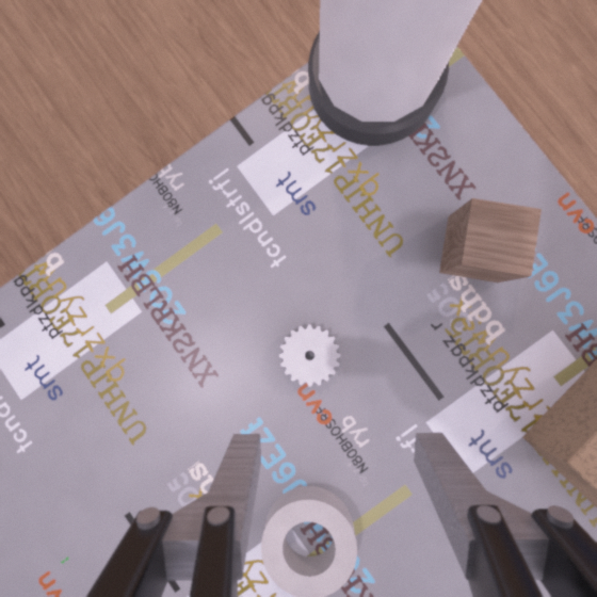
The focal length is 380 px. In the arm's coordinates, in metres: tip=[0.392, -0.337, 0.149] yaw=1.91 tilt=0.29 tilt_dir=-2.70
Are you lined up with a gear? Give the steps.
Gear: pixel (307, 366)
Where the gripper would land: (325, 378)
Error right in the image ~ -0.012 m
Error up in the image ~ 0.008 m
Image right, in the arm's axes = (cos(yaw), sin(yaw)) = (cos(1.91), sin(1.91)) = (-0.333, 0.943)
Image up, in the arm's axes = (-sin(yaw), cos(yaw)) = (-0.943, -0.333)
Move = error right * image right + error up * image up = -0.012 * (-0.333, 0.943) + 0.008 * (-0.943, -0.333) = (-0.004, -0.014) m
Target = tip + move = (0.392, -0.337) + (-0.004, -0.014) = (0.388, -0.351) m
Length of the move = sqrt((-0.004)**2 + (-0.014)**2) = 0.015 m
Lined up (within 0.02 m)? 0.015 < 0.02, so yes
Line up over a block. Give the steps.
Block: pixel (490, 241)
Where the gripper would land: (325, 378)
Error right in the image ~ 0.093 m
Error up in the image ~ 0.082 m
Image right, in the arm's axes = (cos(yaw), sin(yaw)) = (cos(1.91), sin(1.91)) = (-0.333, 0.943)
Image up, in the arm's axes = (-sin(yaw), cos(yaw)) = (-0.943, -0.333)
Move = error right * image right + error up * image up = 0.093 * (-0.333, 0.943) + 0.082 * (-0.943, -0.333) = (-0.108, 0.060) m
Target = tip + move = (0.392, -0.337) + (-0.108, 0.060) = (0.284, -0.277) m
Length of the move = sqrt((-0.108)**2 + 0.060**2) = 0.124 m
Lined up before the move (within 0.02 m)? 0.124 >= 0.02, so no
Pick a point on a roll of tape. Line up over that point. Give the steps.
Roll of tape: pixel (304, 568)
Where the gripper would land: (325, 378)
Error right in the image ~ -0.014 m
Error up in the image ~ -0.115 m
Image right, in the arm's axes = (cos(yaw), sin(yaw)) = (cos(1.91), sin(1.91)) = (-0.333, 0.943)
Image up, in the arm's axes = (-sin(yaw), cos(yaw)) = (-0.943, -0.333)
Move = error right * image right + error up * image up = -0.014 * (-0.333, 0.943) + (-0.115) * (-0.943, -0.333) = (0.113, 0.025) m
Target = tip + move = (0.392, -0.337) + (0.113, 0.025) = (0.505, -0.312) m
Length of the move = sqrt(0.113**2 + 0.025**2) = 0.116 m
Lined up before the move (within 0.02 m)? 0.116 >= 0.02, so no
